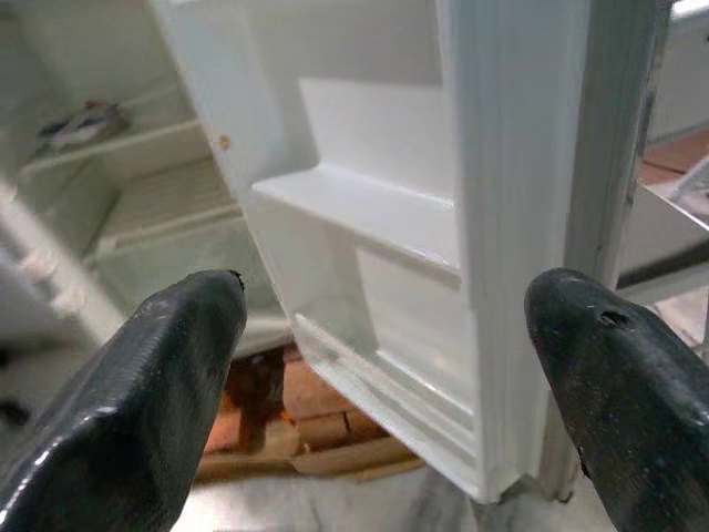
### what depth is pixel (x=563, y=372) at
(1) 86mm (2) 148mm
1

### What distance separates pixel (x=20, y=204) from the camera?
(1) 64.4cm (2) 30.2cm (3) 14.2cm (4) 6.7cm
1

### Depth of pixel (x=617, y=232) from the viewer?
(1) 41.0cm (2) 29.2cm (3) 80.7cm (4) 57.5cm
2

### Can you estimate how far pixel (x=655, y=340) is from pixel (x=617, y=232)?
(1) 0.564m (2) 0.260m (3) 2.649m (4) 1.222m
2

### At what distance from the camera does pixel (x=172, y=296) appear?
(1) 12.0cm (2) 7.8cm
2

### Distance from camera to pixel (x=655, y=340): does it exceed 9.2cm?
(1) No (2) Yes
1

